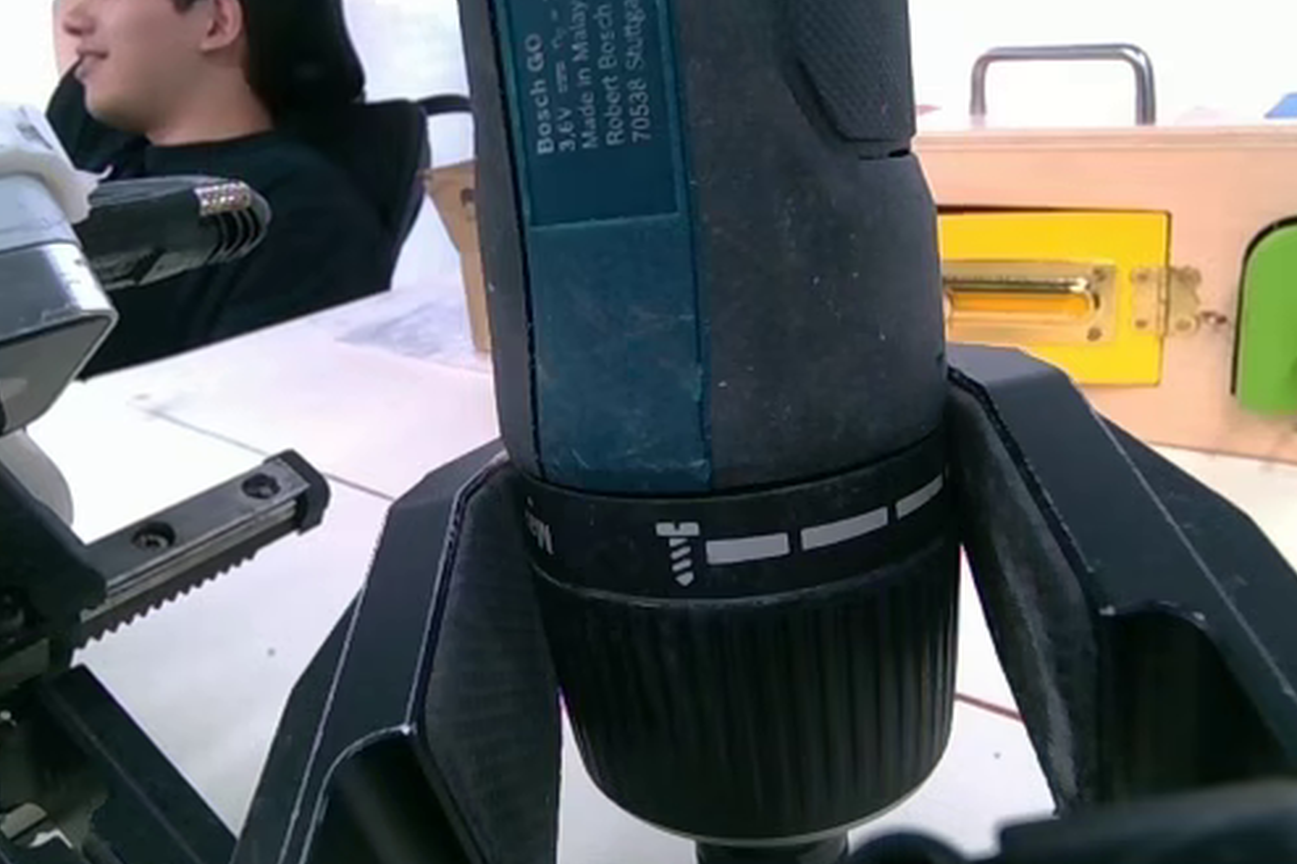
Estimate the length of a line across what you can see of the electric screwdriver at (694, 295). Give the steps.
Actual size: about 3.5 cm
Edge pixels: (493, 315), (939, 271)
Apparent size = sqrt((939 - 493)^2 + (315 - 271)^2) = 448 px
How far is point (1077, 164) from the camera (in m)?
0.360
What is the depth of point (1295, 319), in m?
0.331
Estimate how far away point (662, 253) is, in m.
0.072
